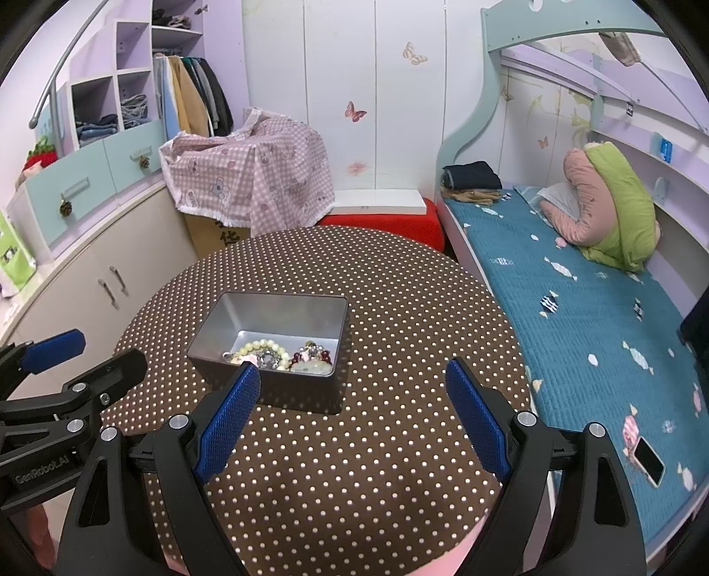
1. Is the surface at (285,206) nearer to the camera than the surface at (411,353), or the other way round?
The surface at (411,353)
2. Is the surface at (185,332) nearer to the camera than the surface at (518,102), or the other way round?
The surface at (185,332)
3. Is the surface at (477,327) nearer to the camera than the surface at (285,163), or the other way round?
The surface at (477,327)
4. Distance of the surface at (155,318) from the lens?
35.7 centimeters
